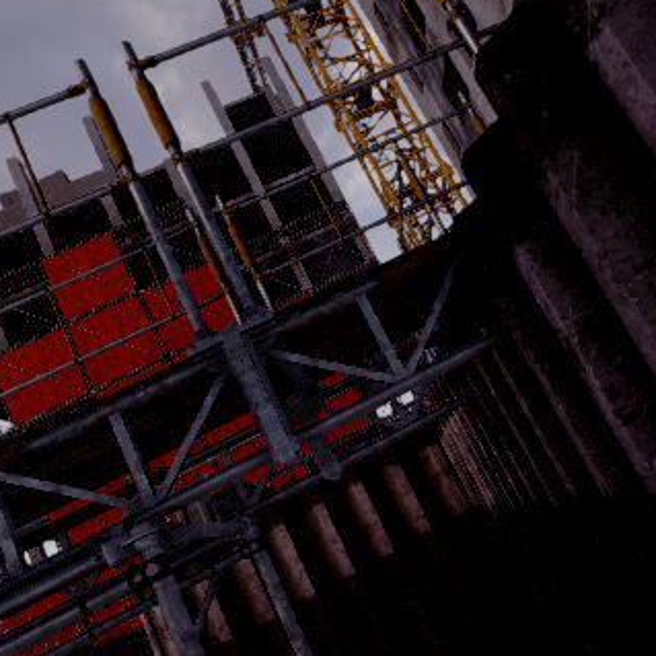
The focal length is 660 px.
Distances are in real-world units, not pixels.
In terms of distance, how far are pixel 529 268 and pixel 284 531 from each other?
6499 millimetres

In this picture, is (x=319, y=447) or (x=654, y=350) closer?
(x=654, y=350)

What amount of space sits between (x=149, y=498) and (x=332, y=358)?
1395 millimetres

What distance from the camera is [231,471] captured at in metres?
2.53

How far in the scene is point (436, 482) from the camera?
25.8ft

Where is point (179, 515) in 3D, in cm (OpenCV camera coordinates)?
(-183, 242, 899)

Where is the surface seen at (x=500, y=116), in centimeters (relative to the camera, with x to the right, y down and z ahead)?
(46, -56, 168)

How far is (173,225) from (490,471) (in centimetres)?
4205

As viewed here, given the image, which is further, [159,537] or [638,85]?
[159,537]

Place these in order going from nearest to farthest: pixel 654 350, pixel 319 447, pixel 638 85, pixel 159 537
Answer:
pixel 638 85 → pixel 654 350 → pixel 159 537 → pixel 319 447

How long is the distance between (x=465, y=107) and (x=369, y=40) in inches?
977

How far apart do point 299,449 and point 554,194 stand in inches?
54.8

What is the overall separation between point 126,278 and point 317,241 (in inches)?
417

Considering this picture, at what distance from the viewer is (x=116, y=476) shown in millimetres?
3830

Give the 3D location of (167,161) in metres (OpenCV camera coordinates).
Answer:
(-9.11, -9.88, 41.54)

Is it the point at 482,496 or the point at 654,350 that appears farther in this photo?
the point at 482,496

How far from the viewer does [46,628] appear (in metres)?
2.41

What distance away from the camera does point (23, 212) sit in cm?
4652

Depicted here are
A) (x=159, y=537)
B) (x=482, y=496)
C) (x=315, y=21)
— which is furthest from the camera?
(x=315, y=21)

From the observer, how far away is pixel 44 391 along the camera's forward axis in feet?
120

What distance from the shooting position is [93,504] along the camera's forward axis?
4.05m

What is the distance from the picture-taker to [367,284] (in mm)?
2659

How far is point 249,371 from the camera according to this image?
2.57 m
